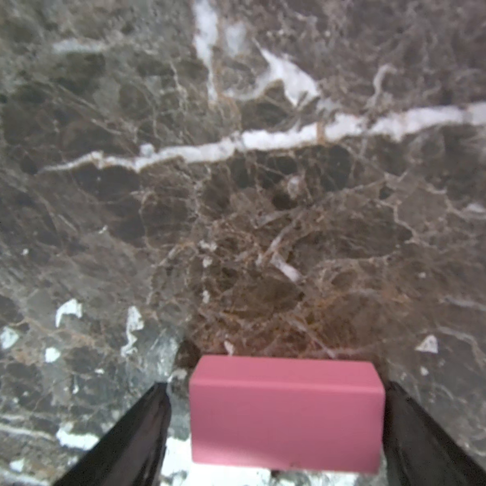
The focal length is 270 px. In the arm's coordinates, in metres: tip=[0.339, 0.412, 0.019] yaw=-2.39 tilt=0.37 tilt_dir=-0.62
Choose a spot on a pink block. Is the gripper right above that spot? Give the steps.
Pink block: pixel (282, 414)
Spot straight below the gripper: (274, 399)
Offset right in the image ≈ 0.003 m
Offset up in the image ≈ 0.004 m
Image right, in the arm's axes = (cos(yaw), sin(yaw)) = (cos(-2.39), sin(-2.39)) = (-0.731, -0.683)
Image up, in the arm's axes = (-sin(yaw), cos(yaw)) = (0.683, -0.731)
Move = offset right × image right + offset up × image up = 0.003 × (-0.731, -0.683) + 0.004 × (0.683, -0.731) = (0.001, -0.005) m
Target = tip + move = (0.339, 0.412) + (0.001, -0.005) = (0.340, 0.407) m
Length of the move = √(0.001² + (-0.005)²) = 0.005 m
Lined up (within 0.02 m)? 0.005 < 0.02, so yes
